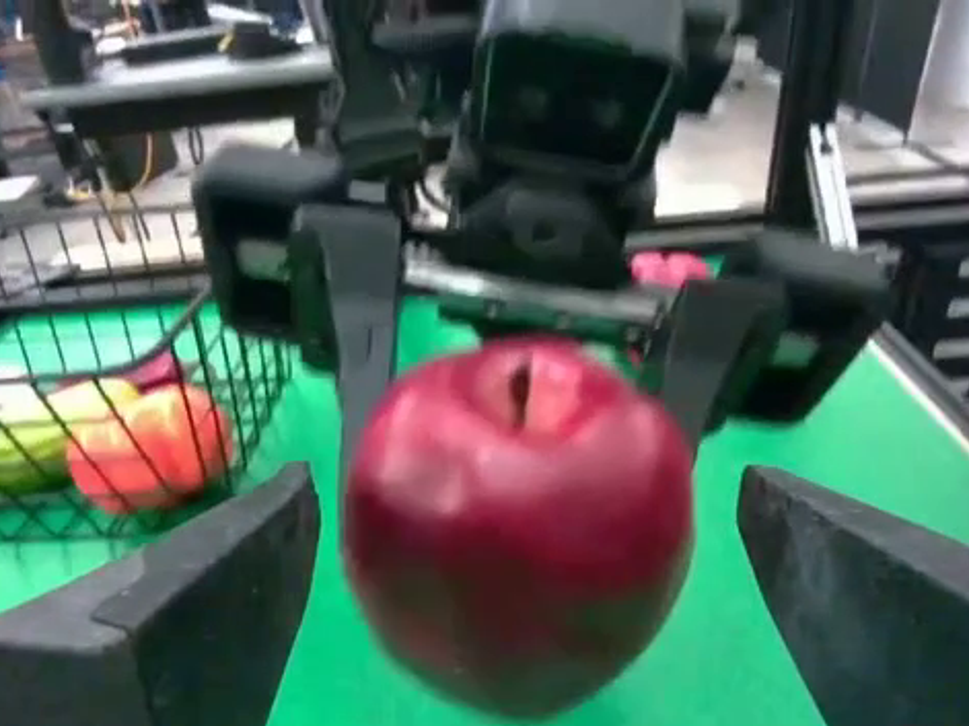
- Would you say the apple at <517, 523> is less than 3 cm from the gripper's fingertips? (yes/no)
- Yes
